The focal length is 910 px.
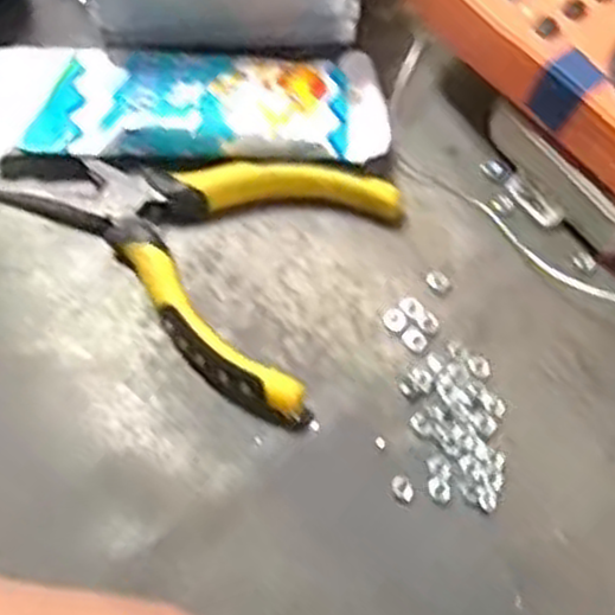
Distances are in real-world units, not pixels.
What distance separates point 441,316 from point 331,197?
0.062m

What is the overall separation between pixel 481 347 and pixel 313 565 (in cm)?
9.6

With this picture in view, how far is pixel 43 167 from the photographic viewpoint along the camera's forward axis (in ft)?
1.161

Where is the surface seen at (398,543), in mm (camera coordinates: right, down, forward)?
(30, 77, 303)

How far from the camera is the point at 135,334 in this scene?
33.4 cm

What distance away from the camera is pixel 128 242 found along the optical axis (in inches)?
13.17

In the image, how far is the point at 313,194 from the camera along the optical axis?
34.7cm

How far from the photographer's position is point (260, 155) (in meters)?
0.350

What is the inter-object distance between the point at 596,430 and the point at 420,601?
0.277ft

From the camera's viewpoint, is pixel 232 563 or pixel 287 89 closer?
pixel 232 563

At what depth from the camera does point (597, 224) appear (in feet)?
1.068

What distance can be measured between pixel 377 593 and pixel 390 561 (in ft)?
0.035

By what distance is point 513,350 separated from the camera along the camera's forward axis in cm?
32.9

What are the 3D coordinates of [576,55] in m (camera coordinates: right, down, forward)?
(0.091, -0.085, 0.300)

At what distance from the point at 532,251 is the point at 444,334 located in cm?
5.0

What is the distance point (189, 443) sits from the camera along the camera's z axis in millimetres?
317

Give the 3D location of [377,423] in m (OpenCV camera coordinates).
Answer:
(0.024, 0.040, 0.319)

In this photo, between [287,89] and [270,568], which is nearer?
[270,568]

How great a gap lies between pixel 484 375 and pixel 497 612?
7.8 centimetres

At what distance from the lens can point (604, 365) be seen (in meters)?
0.326

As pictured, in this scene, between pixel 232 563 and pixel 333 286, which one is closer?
pixel 232 563
